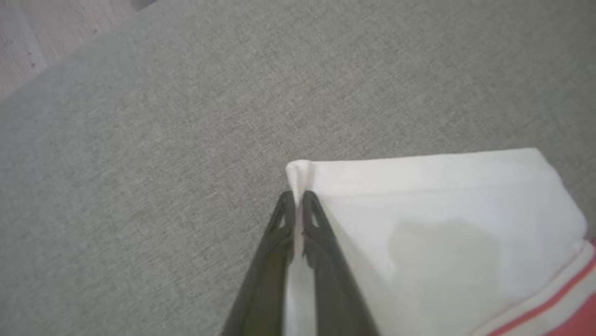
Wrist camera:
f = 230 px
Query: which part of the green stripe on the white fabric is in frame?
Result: The stripe on the white fabric is red, not green, and it shows at the lower right.
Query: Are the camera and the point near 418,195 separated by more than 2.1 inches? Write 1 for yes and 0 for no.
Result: 1
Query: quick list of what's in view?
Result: grey surface, white and red fabric, dark gripper tips
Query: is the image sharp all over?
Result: No, it's soft overall, and the dark gripper tips at the bottom are blurry.
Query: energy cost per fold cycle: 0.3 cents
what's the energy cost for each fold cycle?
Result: It's 0.3 cents per fold cycle.
